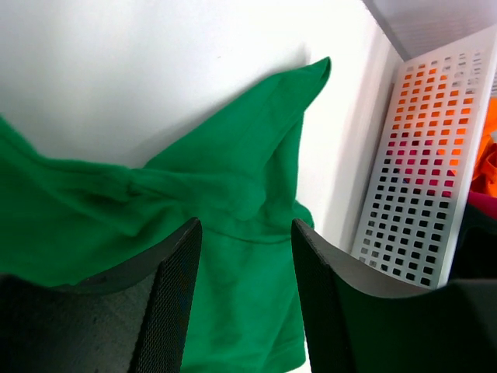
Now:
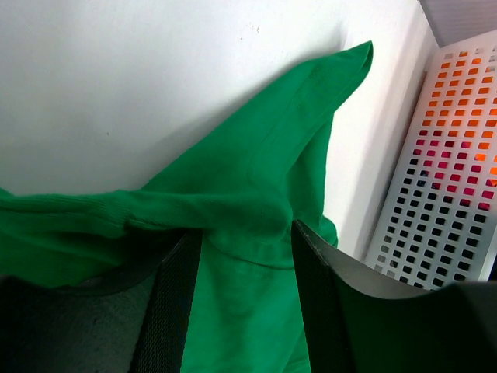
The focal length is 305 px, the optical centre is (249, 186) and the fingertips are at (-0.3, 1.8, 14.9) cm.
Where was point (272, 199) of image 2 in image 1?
[250, 185]
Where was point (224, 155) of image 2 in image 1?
[206, 147]
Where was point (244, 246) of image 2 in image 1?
[226, 222]
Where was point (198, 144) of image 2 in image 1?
[185, 138]
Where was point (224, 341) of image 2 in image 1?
[216, 311]
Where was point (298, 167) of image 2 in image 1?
[273, 161]
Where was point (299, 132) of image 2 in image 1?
[272, 132]
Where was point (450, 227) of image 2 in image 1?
[420, 215]
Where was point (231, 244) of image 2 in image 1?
[215, 220]
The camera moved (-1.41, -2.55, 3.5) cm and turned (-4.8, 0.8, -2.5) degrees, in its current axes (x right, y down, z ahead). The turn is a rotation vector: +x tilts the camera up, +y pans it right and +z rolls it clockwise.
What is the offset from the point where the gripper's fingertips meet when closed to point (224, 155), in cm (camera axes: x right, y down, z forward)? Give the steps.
Match in image 1: (206, 147)
Lens distortion: small
With the camera's turn undone = (206, 147) rotated by (4.8, -0.8, 2.5) degrees = (203, 119)
Disparity in y = 119 - 155 = -36 px
Pixels from centre = 119 - 186 = -67 px
Depth = (focal length * move down - pixels from centre * move ahead) / disparity = (305 * (-2.55) - (-67) * 3.5) / (-36) = (-777.75 - (-234.5)) / (-36) = -543.25 / (-36) = 15.1 cm
Right of the camera = (x - centre x) * depth / focal length = (224 - 249) * 15.1 / 305 = -1.2 cm
Down from the camera = (y - centre y) * depth / focal length = (155 - 186) * 15.1 / 305 = -1.5 cm
From the fingertips = (right, down, depth) - fingertips = (-1.2, -1.5, 15.1) - (-0.3, 1.8, 14.9) = (-0.9, -3.3, 0.2) cm
Is that point where the fingertips would close? no
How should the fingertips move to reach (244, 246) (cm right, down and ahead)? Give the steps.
Match in image 1: (226, 222)
Lens distortion: small
With the camera's turn undone = (226, 222) rotated by (4.8, -0.8, 2.5) degrees = (221, 195)
Disparity in y = 195 - 246 = -51 px
Pixels from centre = 195 - 186 = 9 px
Depth = (focal length * move down - pixels from centre * move ahead) / disparity = (305 * (-2.55) - 9 * 3.5) / (-51) = (-777.75 - 31.5) / (-51) = -809.25 / (-51) = 15.9 cm
Right of the camera = (x - centre x) * depth / focal length = (244 - 249) * 15.9 / 305 = -0.3 cm
Down from the camera = (y - centre y) * depth / focal length = (246 - 186) * 15.9 / 305 = 3.1 cm
From the fingertips = (right, down, depth) - fingertips = (-0.3, 3.1, 15.9) - (-0.3, 1.8, 14.9) = (0.0, 1.3, 1.0) cm
Is that point where the fingertips would close? maybe
